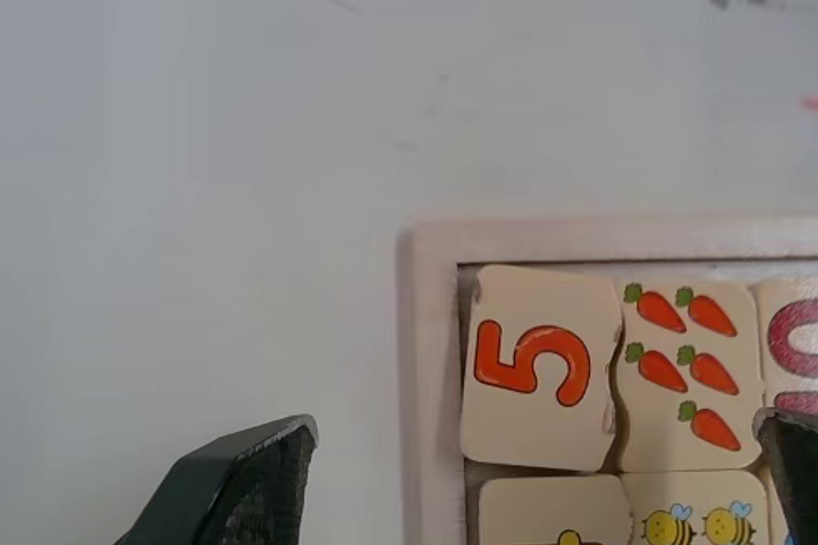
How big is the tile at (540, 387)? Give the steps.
Real size ≈ 3.7 cm
Opposite edges: (533, 466), (551, 271)
Size in pixels = sqrt((551 - 533)^2 + (466 - 271)^2) = 196 px
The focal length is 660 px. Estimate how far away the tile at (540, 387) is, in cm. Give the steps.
Distance from the camera = focal length * real size / size in pixels = 660 * 3.7 / 196 = 12.5 cm
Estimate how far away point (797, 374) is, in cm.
12.5
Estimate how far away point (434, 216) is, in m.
0.126
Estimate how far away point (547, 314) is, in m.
0.123
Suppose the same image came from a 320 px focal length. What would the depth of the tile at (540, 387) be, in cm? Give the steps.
Distance from the camera = focal length * real size / size in pixels = 320 * 3.7 / 196 = 6.0 cm
